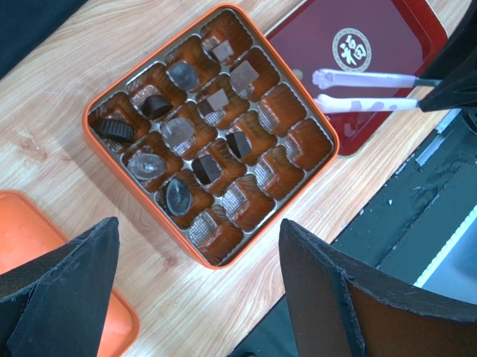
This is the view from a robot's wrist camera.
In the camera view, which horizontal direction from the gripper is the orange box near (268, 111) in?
right

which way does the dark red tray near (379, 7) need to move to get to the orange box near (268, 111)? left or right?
left

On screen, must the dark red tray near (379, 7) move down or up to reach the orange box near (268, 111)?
down

